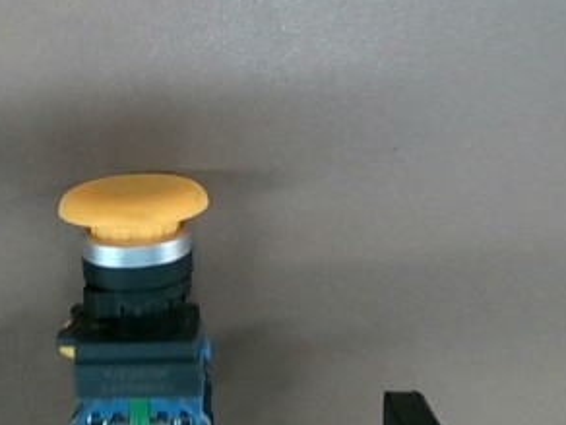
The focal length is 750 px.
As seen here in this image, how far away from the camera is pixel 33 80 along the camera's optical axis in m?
0.204

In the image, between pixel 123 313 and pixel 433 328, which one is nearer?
pixel 123 313

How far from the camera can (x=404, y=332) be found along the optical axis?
0.229 metres

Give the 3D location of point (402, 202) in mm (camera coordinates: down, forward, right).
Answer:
(-3, 221, 34)

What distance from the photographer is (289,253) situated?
221mm

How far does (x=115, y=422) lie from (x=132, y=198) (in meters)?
0.059

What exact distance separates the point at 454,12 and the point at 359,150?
47mm

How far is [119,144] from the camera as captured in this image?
21.1cm

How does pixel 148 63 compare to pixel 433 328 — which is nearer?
pixel 148 63

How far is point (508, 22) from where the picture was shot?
21.3 centimetres

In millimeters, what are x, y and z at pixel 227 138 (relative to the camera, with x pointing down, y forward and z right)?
(-21, 213, -16)

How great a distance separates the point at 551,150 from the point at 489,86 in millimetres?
26

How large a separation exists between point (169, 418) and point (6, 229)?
0.231 feet

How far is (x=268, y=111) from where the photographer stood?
0.695 ft

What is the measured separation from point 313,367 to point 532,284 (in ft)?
0.225

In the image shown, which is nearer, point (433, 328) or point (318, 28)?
point (318, 28)

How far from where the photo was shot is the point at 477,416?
236 mm

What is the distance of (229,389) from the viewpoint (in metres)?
0.229

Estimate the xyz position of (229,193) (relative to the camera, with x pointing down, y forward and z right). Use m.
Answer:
(-0.006, 0.216, -0.016)

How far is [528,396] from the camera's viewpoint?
0.236 metres
